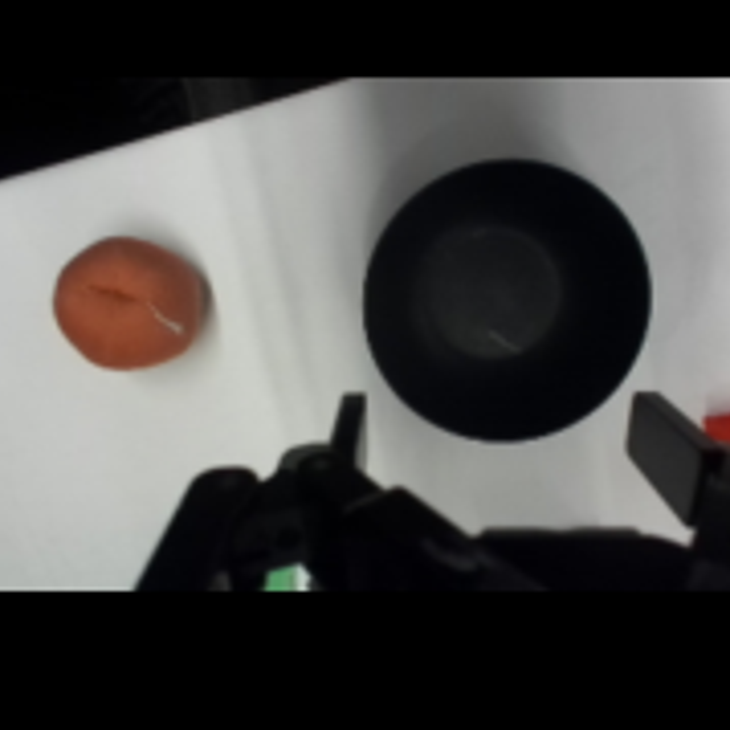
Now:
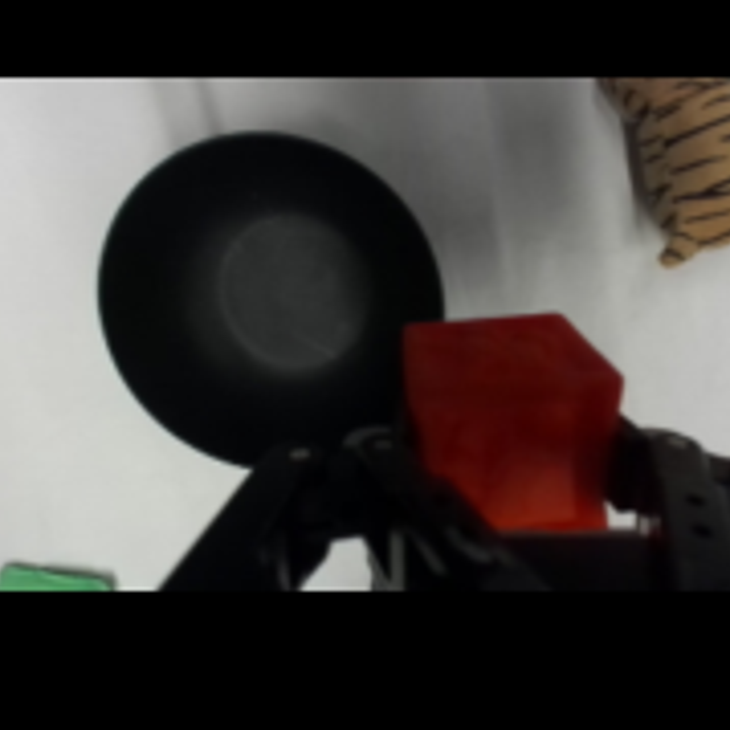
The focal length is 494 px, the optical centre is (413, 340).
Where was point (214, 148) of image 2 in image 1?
[473, 171]
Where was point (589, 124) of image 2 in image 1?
out of view
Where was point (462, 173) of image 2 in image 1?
[645, 198]
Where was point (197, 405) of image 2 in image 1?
[418, 382]
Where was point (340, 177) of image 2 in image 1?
[562, 196]
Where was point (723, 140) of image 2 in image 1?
out of view
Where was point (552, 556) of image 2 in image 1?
on the gripper
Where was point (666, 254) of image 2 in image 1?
out of view
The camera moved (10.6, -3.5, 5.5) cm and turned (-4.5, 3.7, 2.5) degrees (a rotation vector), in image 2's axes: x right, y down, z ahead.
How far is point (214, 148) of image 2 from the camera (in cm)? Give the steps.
In image 1: (473, 171)
Lens distortion: small
Corrected for the turn = (473, 171) rotated by (4.5, -3.7, -2.5) degrees = (434, 126)
Parallax in x = 434 − 214 = 220 px
Pixels from centre = 434 − 413 = 21 px
Depth = (focal length × move right − pixels from centre × move ahead) / parallax = (494 × 10.6 − 21 × 5.5) / 220 = (5236.4 − 115.5) / 220 = 5120.9 / 220 = 23.3 cm
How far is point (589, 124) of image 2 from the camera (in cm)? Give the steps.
In image 1: out of view, so can't triangulate
Depth ≈ 28.4 cm
